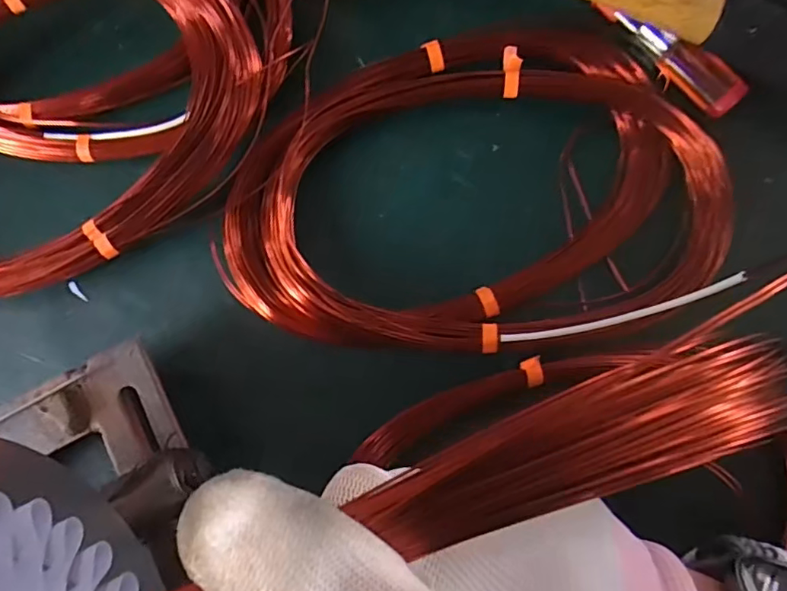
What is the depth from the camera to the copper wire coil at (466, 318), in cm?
25.0
